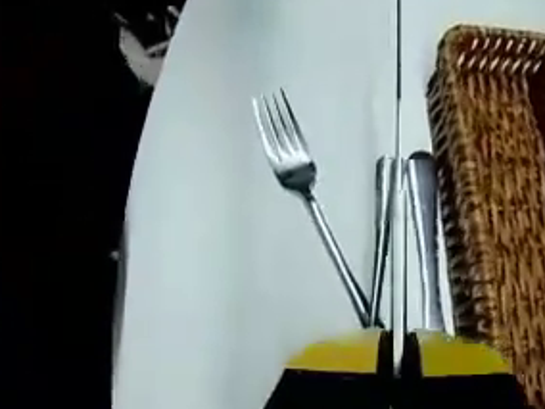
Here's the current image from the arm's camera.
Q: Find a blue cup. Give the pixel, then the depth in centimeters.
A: I can't find the blue cup in this picture.
Q: Where in the image do you see the fork, and how far from the camera (in centimeters)?
A: 300,181, 25.7 cm
Q: distance between the spot at 340,160 and the knife at 396,114? Answer in a sentence.
A: The vector from the spot at 340,160 to the knife at 396,114 has a length of 5.4 cm.
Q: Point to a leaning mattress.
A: I don't see the leaning mattress anywhere in the frame.
